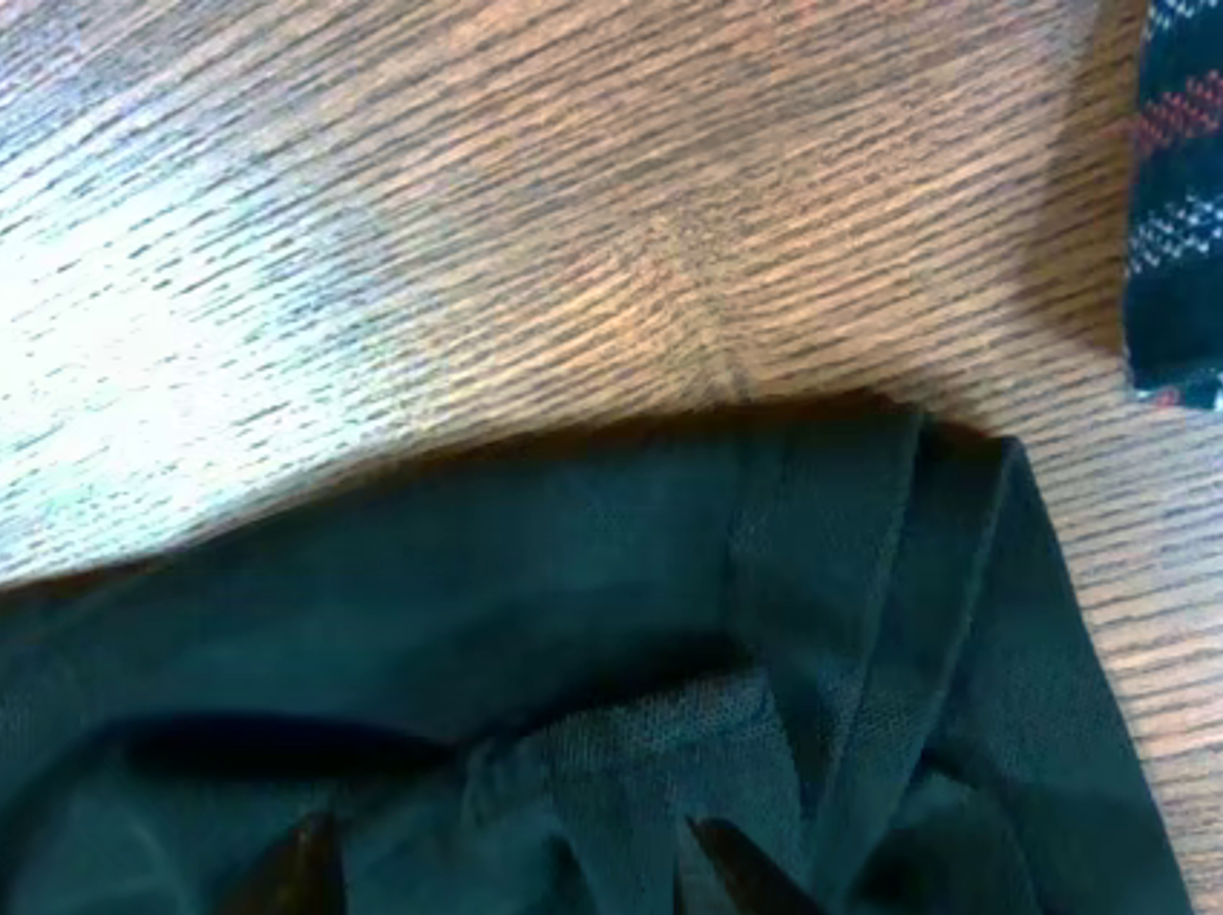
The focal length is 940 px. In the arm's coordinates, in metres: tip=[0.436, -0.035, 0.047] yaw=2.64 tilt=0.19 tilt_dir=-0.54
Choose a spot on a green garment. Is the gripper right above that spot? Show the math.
Green garment: at (536, 651)
Where the gripper would land: (600, 605)
Offset right in the image ~ -0.009 m
Offset up in the image ~ -0.010 m
Image right, in the arm's axes = (cos(yaw), sin(yaw)) = (cos(2.64), sin(2.64)) = (-0.877, 0.481)
Image up, in the arm's axes = (-sin(yaw), cos(yaw)) = (-0.481, -0.877)
Move = offset right * image right + offset up * image up = -0.009 * (-0.877, 0.481) + (-0.010) * (-0.481, -0.877) = (0.013, 0.004) m
Target = tip + move = (0.436, -0.035) + (0.013, 0.004) = (0.449, -0.031) m
Length of the move = sqrt(0.013**2 + 0.004**2) = 0.014 m
Lined up (within 0.02 m)? 0.014 < 0.02, so yes
